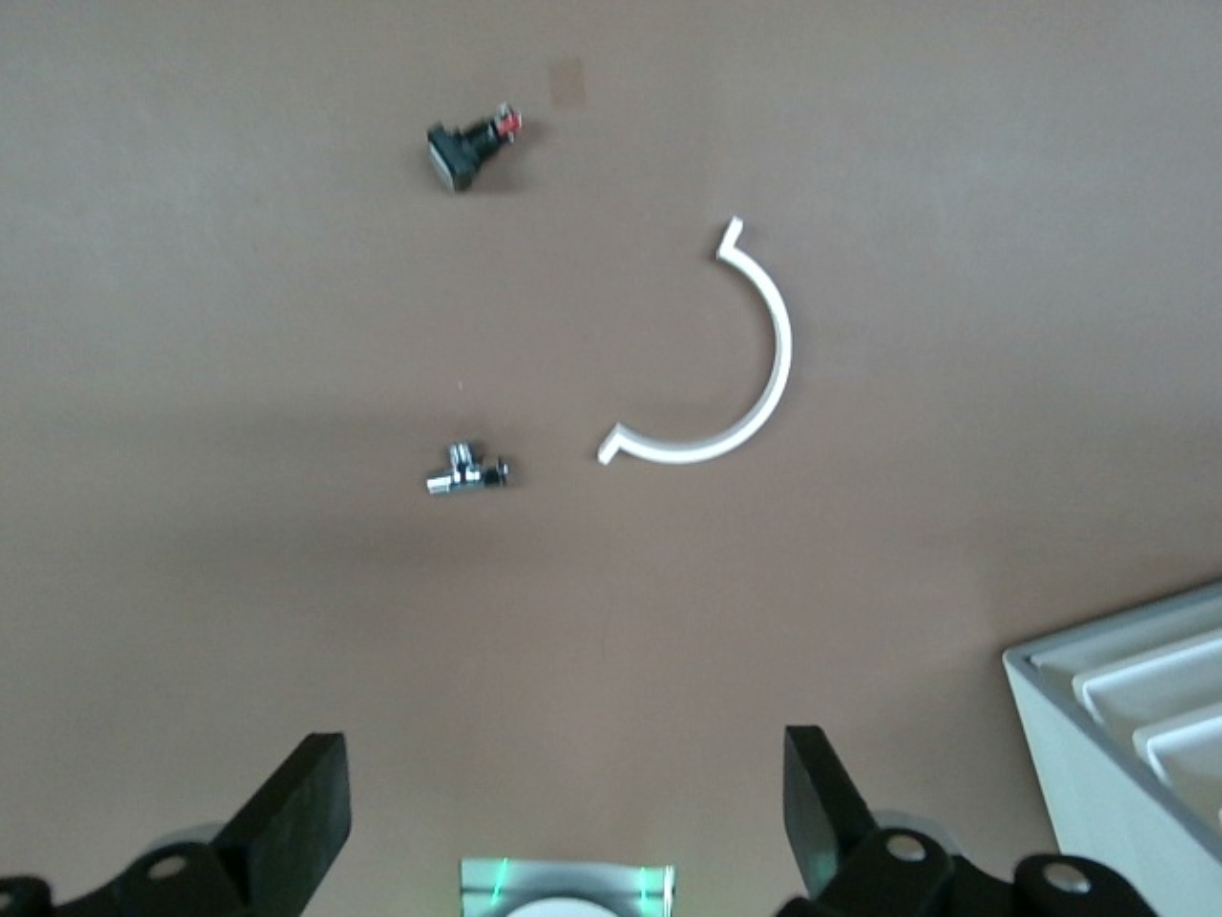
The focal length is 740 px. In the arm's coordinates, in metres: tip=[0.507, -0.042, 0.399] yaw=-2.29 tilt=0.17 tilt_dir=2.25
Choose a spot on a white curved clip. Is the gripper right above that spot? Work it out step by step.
White curved clip: at (621, 440)
Spot straight below the gripper: (618, 410)
Offset right in the image ≈ 0.002 m
Offset up in the image ≈ -0.021 m
Image right, in the arm's axes = (cos(yaw), sin(yaw)) = (cos(-2.29), sin(-2.29)) = (-0.659, -0.752)
Image up, in the arm's axes = (-sin(yaw), cos(yaw)) = (0.752, -0.659)
Move = offset right × image right + offset up × image up = 0.002 × (-0.659, -0.752) + (-0.021) × (0.752, -0.659) = (-0.017, 0.012) m
New position = tip + move = (0.507, -0.042) + (-0.017, 0.012) = (0.490, -0.030) m
Length of the move = √((-0.017)² + 0.012²) = 0.021 m
Lined up (within 0.02 m)? 0.021 ≥ 0.02, so no
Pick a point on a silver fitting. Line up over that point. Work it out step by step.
Silver fitting: at (468, 472)
Spot straight below the gripper: (618, 410)
Offset right in the image ≈ -0.113 m
Offset up in the image ≈ -0.044 m
Image right, in the arm's axes = (cos(yaw), sin(yaw)) = (cos(-2.29), sin(-2.29)) = (-0.659, -0.752)
Image up, in the arm's axes = (-sin(yaw), cos(yaw)) = (0.752, -0.659)
Move = offset right × image right + offset up × image up = -0.113 × (-0.659, -0.752) + (-0.044) × (0.752, -0.659) = (0.041, 0.114) m
New position = tip + move = (0.507, -0.042) + (0.041, 0.114) = (0.548, 0.072) m
Length of the move = √(0.041² + 0.114²) = 0.121 m
Already lined up (within 0.02 m)? 0.121 ≥ 0.02, so no
